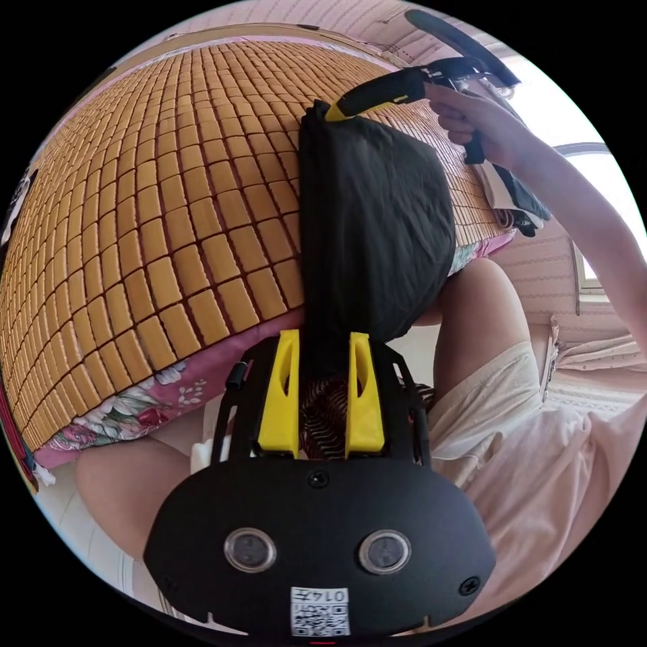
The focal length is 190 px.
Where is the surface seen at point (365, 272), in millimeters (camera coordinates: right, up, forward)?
(45, 65, 208)

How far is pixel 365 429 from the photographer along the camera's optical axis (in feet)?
0.21

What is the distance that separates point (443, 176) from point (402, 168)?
127 mm

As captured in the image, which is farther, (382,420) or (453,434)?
(453,434)

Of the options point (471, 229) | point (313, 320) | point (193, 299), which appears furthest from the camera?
point (471, 229)

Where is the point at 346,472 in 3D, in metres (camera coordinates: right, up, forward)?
(0.006, -0.042, 0.047)

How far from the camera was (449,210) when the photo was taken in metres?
0.28

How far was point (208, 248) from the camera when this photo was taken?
0.15 m

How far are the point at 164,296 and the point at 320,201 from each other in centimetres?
19.0

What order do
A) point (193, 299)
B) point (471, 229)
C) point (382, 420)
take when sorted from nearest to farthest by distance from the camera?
point (382, 420)
point (193, 299)
point (471, 229)

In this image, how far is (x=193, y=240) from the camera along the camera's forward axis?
147 millimetres

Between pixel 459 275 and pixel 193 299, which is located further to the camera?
pixel 459 275

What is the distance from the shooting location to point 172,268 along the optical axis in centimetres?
14.0

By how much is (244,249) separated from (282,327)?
9.1 centimetres

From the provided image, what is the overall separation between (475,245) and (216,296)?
0.61m

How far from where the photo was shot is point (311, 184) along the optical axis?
0.18 metres

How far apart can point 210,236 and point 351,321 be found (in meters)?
0.18

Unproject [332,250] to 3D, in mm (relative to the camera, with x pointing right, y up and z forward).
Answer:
(7, 85, 192)

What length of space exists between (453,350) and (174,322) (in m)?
0.47

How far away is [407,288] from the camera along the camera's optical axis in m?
0.25

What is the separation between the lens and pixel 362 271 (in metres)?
0.21

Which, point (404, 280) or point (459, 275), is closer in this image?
point (404, 280)

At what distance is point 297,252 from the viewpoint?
7.58 inches
